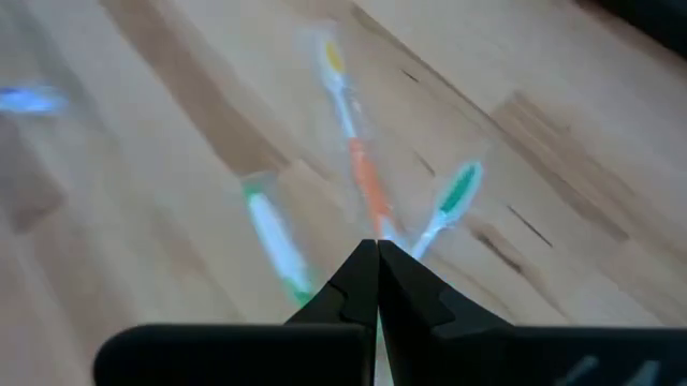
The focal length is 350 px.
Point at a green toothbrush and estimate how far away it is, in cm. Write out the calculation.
Position in the image: (456, 198)
Opposite edges: (438, 204), (459, 219)
Size in the image = √((459 - 438)² + (219 - 204)²) = 26 px
Real size ≈ 1.3 cm
Depth = focal length · real size / size in the image = 350 · 1.3 / 26 = 17.5 cm
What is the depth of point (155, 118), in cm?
23.0
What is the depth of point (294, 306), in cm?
18.4
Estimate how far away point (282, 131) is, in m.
0.212
